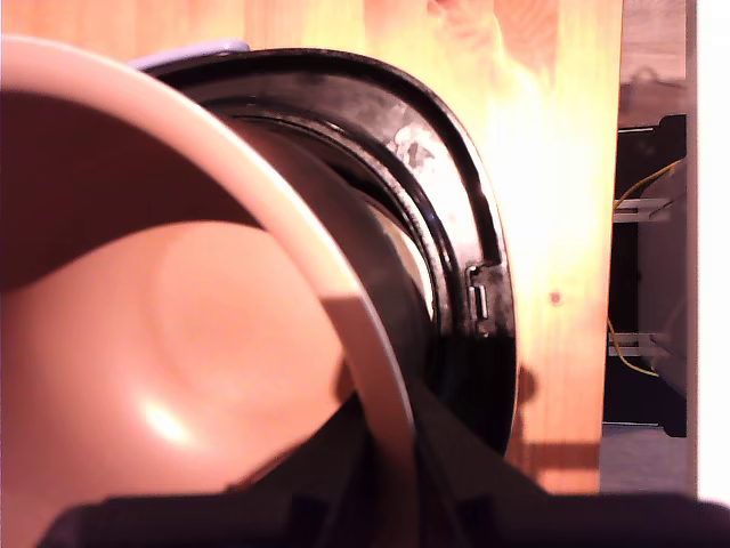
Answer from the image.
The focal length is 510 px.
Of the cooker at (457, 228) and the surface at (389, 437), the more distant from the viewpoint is the cooker at (457, 228).
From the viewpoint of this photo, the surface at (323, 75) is 228 mm away.
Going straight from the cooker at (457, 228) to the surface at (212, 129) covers 144 mm.
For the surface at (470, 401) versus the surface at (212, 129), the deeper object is the surface at (470, 401).
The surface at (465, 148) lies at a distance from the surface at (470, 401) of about 105 mm.
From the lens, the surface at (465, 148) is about 216 mm away.
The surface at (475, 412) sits 214 mm from the camera.
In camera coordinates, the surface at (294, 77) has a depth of 230 mm.
